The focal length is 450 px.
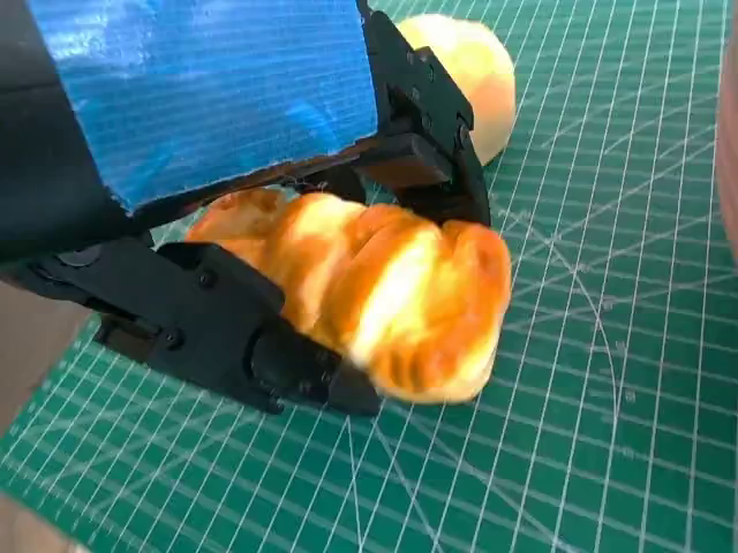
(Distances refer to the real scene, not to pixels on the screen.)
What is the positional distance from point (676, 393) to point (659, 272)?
0.040m

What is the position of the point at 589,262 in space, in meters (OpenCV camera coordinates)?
(0.075, -0.006, 0.153)

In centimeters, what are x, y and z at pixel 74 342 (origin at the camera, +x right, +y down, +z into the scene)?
(-12.7, 2.8, 19.5)

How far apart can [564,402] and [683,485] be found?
0.033 m

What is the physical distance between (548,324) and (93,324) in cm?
18.6

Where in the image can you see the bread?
[381, 294]

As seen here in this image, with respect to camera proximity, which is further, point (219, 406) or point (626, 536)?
point (219, 406)

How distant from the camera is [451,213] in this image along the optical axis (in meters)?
0.147

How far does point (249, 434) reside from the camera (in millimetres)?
152

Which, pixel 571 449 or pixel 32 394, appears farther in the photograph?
pixel 32 394

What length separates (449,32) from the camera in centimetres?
16.0

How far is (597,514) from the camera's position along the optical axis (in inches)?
4.55

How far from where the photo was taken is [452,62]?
0.157 metres

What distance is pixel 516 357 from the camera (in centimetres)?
14.3

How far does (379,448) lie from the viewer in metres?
0.139

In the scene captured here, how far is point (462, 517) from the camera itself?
123 millimetres

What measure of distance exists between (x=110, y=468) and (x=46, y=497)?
0.083 ft
